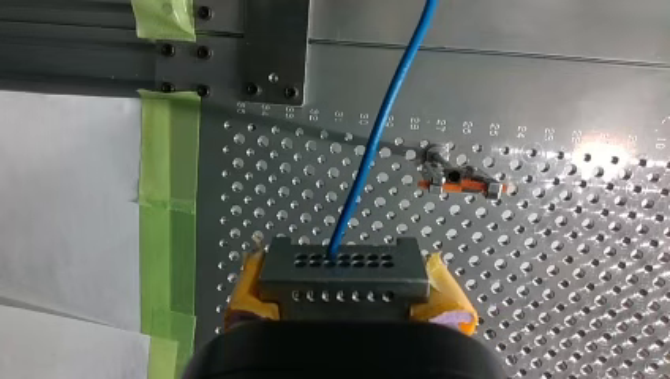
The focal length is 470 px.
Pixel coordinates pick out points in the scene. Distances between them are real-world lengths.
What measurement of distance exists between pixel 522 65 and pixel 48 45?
1.268ft

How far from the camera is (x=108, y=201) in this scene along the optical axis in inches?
16.31

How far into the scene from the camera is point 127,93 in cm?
39.7

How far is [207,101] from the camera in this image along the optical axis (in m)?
0.39

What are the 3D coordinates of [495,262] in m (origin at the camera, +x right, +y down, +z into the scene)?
(0.127, 0.048, 0.382)

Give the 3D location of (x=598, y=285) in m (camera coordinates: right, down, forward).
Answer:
(0.205, 0.065, 0.376)

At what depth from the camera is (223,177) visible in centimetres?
39.7

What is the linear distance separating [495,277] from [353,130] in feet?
0.54

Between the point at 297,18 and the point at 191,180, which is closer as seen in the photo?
the point at 297,18

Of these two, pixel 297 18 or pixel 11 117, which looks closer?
pixel 297 18

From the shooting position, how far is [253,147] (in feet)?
1.28

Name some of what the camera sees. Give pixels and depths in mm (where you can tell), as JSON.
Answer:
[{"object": "blue cable", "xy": [380, 135]}, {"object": "grey connector", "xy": [343, 267]}, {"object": "orange-tipped clip", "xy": [460, 185], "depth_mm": 219}]

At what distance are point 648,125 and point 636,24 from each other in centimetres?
7.3

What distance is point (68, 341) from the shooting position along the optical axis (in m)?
0.45

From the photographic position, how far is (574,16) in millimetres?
344

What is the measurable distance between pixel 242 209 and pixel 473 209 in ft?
0.62

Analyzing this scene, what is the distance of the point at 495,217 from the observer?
376 mm
